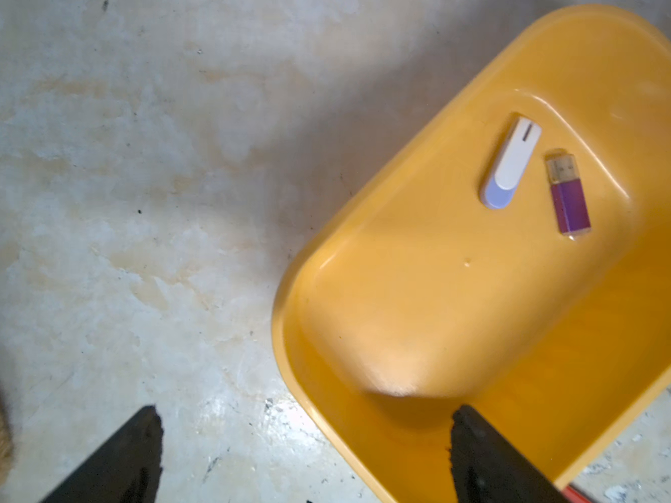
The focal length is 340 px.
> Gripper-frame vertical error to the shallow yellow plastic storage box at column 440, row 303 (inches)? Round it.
Down by 2 in.
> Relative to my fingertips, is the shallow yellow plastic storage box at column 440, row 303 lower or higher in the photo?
Higher.
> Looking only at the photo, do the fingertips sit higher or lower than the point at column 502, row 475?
Higher.
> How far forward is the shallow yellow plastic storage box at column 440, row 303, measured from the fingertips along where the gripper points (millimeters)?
Roughly 117 mm.
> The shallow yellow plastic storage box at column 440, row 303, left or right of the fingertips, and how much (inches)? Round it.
Right by 3 in.
